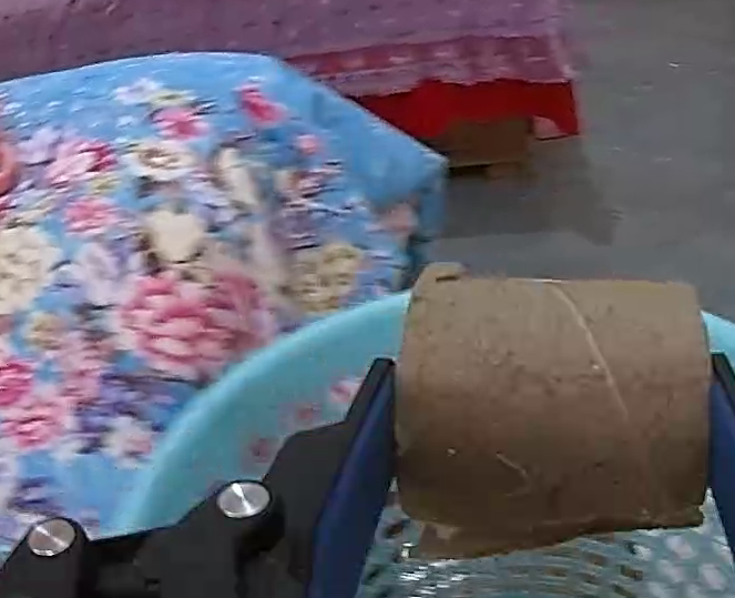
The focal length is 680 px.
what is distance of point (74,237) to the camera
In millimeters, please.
325 mm

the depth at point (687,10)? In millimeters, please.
1887 mm

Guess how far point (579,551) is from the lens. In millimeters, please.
333 mm

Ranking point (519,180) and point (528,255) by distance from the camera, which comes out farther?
point (519,180)

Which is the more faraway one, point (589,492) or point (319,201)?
point (319,201)

